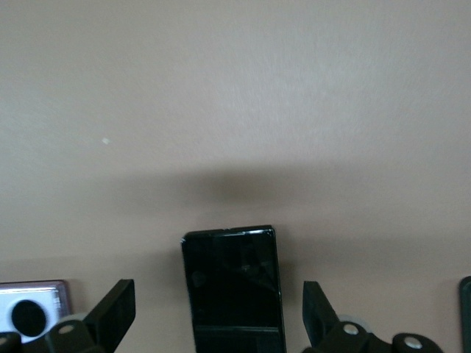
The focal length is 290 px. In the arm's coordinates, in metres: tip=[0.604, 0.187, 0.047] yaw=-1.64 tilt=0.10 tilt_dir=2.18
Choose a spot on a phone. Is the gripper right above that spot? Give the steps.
Phone: at (231, 264)
Going straight down, the gripper lands at: (228, 257)
Gap right in the image ≈ 0.002 m
Gap up in the image ≈ -0.005 m
Image right, in the arm's axes = (cos(yaw), sin(yaw)) = (cos(-1.64), sin(-1.64)) = (-0.069, -0.998)
Image up, in the arm's axes = (-sin(yaw), cos(yaw)) = (0.998, -0.069)
Move = gap right · image right + gap up · image up = 0.002 · (-0.069, -0.998) + (-0.005) · (0.998, -0.069) = (-0.005, -0.002) m
Goal = tip + move = (0.604, 0.187) + (-0.005, -0.002) = (0.599, 0.185) m
Distance to move = √((-0.005)² + (-0.002)²) = 0.005 m
Lined up (within 0.02 m)? 0.005 < 0.02, so yes
